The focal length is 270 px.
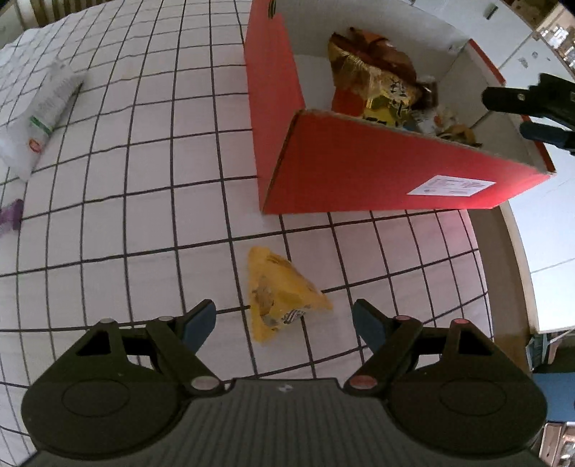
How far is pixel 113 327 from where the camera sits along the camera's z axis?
0.079 metres

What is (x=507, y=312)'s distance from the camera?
114.8 centimetres

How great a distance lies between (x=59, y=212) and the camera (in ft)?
0.533

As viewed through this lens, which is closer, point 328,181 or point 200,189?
point 328,181

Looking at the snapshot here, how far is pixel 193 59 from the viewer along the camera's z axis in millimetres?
234

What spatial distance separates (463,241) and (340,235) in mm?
147

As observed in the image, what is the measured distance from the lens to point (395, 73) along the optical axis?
19.2 centimetres

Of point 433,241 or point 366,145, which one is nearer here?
point 366,145

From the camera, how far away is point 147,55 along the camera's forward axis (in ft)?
0.741

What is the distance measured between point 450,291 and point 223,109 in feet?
0.887

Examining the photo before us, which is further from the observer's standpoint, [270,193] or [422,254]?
[422,254]

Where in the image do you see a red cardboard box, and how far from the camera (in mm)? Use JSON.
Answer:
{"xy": [359, 169], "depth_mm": 141}

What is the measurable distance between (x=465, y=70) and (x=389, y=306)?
32.3 cm

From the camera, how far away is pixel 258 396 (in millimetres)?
55

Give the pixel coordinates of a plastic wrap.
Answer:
(47, 108)

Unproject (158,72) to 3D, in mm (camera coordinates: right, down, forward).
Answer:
(-133, -177, 221)

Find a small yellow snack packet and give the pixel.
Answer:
(280, 295)

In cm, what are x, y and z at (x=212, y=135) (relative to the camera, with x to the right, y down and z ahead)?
(-6.1, -8.9, 21.0)

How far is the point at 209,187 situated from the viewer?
0.643ft

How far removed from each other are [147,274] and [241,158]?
0.116m
